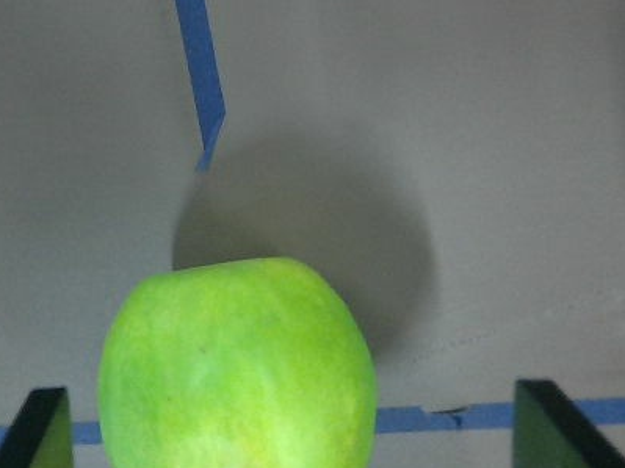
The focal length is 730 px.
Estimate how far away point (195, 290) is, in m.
0.21
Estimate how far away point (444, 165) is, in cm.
23.1
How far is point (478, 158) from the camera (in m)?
0.23
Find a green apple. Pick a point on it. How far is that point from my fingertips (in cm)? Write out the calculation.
Where the fingertips would meet: pixel (287, 399), depth ≈ 16.0 cm
Green apple: pixel (238, 381), depth ≈ 19.5 cm
Ahead = object depth - fingertip depth = 19.5 - 16.0 = 3.5 cm
Right of the fingertips ≈ -1.0 cm
Down from the fingertips ≈ 0.8 cm
Straight-line distance = √(ahead² + right² + down²) = √(3.5² + (-1.0)² + 0.8²) = 3.7 cm
